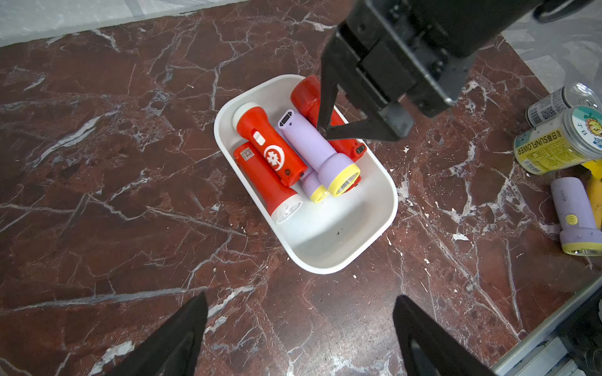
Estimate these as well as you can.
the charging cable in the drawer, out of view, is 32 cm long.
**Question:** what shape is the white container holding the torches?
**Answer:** it's a rectangle with rounded corners.

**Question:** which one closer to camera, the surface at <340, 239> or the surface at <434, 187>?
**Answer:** the surface at <340, 239>

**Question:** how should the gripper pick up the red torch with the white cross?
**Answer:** grip gently around its middle

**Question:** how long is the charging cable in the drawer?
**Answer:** the charging cable is 32 cm long.

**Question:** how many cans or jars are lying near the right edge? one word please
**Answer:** two

